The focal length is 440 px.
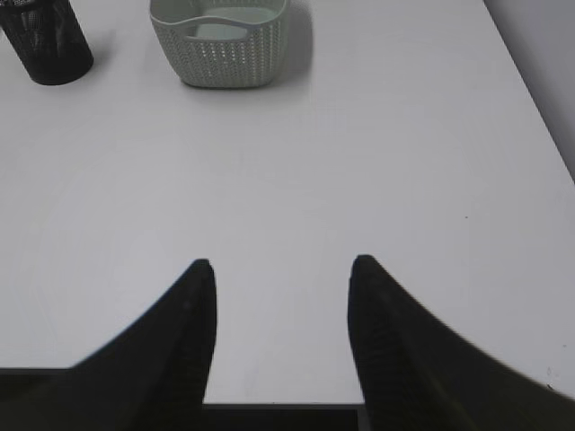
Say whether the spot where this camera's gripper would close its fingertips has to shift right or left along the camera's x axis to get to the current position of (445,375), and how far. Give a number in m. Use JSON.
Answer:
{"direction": "right", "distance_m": 0.025}

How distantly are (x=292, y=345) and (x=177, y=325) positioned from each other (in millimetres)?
253

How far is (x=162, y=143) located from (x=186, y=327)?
0.40 metres

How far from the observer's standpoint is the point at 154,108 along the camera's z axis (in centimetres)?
49.7

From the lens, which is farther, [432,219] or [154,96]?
[154,96]

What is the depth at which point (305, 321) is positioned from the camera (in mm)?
333

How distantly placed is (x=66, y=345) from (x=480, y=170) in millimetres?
383

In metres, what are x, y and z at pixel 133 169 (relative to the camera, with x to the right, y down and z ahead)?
(-0.155, -0.030, 0.438)

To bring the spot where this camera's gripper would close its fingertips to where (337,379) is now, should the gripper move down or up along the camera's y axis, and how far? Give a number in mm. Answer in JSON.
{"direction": "down", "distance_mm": 99}

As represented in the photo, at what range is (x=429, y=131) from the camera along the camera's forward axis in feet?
1.49

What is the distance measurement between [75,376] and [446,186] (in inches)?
15.25

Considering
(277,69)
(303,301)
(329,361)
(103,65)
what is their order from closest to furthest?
1. (329,361)
2. (303,301)
3. (277,69)
4. (103,65)

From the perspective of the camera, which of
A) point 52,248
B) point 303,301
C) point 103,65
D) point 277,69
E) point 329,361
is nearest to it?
point 329,361

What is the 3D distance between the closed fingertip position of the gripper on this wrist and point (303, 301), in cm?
22.9

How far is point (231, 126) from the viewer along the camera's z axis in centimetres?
47.4

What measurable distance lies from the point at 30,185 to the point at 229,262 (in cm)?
22.0

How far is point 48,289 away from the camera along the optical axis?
35.7 centimetres

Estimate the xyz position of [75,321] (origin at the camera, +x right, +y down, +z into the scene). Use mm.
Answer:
(-163, 94, 339)

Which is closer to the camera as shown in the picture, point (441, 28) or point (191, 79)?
point (191, 79)

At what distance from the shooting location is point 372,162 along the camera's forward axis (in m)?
0.43

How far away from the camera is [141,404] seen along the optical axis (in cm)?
6.1

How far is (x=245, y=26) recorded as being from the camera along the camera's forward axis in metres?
0.44

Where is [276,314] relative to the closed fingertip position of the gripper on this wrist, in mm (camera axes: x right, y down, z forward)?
(-9, 63, 216)

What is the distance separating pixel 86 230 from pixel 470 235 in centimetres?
33.3

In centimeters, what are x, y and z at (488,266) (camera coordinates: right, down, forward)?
(16.0, 5.4, 35.7)

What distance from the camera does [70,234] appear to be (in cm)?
39.0
